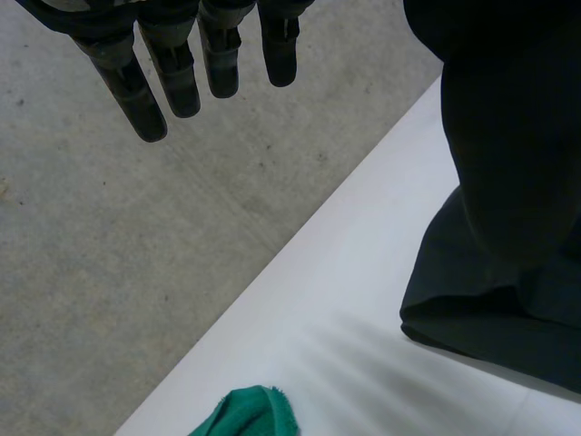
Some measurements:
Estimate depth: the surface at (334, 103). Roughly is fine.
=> 78 centimetres
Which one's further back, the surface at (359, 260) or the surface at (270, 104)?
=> the surface at (270, 104)
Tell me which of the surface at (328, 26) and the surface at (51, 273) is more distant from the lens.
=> the surface at (328, 26)
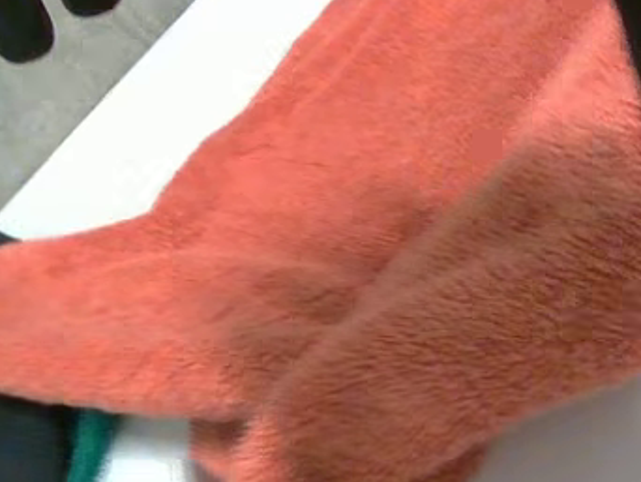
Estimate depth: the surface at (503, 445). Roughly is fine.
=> 19 centimetres
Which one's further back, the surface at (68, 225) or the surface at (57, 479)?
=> the surface at (68, 225)
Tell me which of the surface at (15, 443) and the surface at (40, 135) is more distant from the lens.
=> the surface at (40, 135)
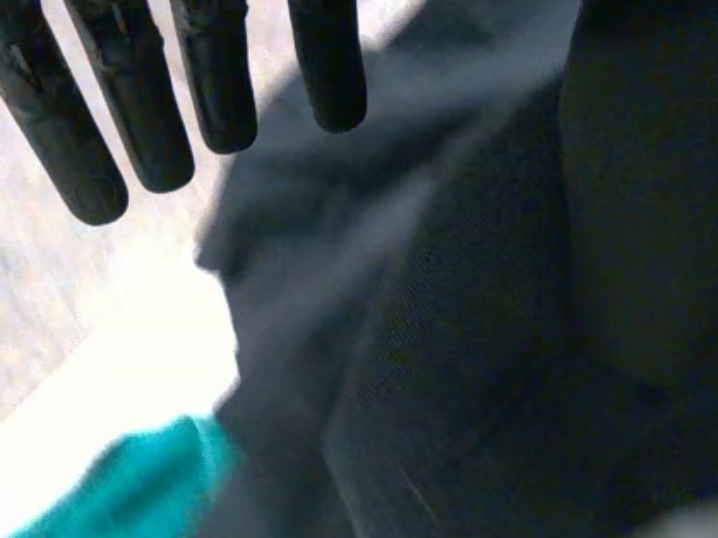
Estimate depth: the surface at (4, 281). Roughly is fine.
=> 55 centimetres
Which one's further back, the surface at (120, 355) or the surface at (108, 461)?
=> the surface at (120, 355)
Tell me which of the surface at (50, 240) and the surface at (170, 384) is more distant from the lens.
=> the surface at (50, 240)
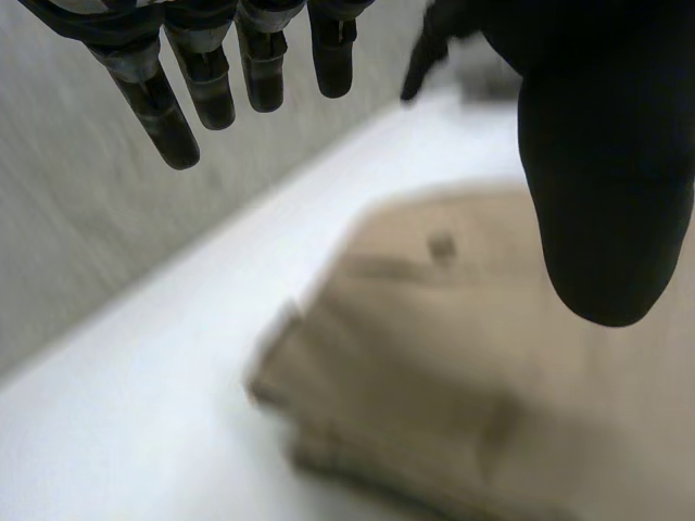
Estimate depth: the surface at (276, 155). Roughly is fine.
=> 74 centimetres
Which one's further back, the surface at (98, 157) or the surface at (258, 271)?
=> the surface at (98, 157)
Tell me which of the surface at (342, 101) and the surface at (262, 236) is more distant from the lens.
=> the surface at (342, 101)
